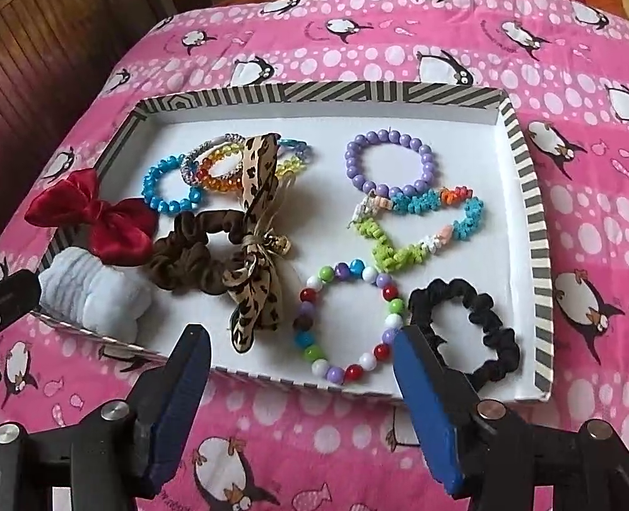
1. Which of the two, the surface at column 488, row 442 or the leopard bow at column 258, row 293, is further from the camera?
A: the surface at column 488, row 442
B: the leopard bow at column 258, row 293
B: the leopard bow at column 258, row 293
2. Which of the two, the surface at column 178, row 79 or the striped-rim white tray at column 527, row 190, is further from the camera?
A: the surface at column 178, row 79
B: the striped-rim white tray at column 527, row 190
A: the surface at column 178, row 79
3. Which of the two, the surface at column 470, row 74 or the black scrunchie at column 475, row 330, is further from the camera?
A: the surface at column 470, row 74
B: the black scrunchie at column 475, row 330
A: the surface at column 470, row 74
4. Which of the two, the surface at column 378, row 388 or the surface at column 137, row 109, is further from the camera?
A: the surface at column 378, row 388
B: the surface at column 137, row 109
B: the surface at column 137, row 109
5. Which of the two, the surface at column 205, row 203 or the surface at column 270, row 443, is further from the camera?
A: the surface at column 270, row 443
B: the surface at column 205, row 203
B: the surface at column 205, row 203
6. How far from the leopard bow at column 258, row 293 is the black scrunchie at column 475, row 330?
A: 4.8 inches
B: 7.6 inches
A: 4.8 inches
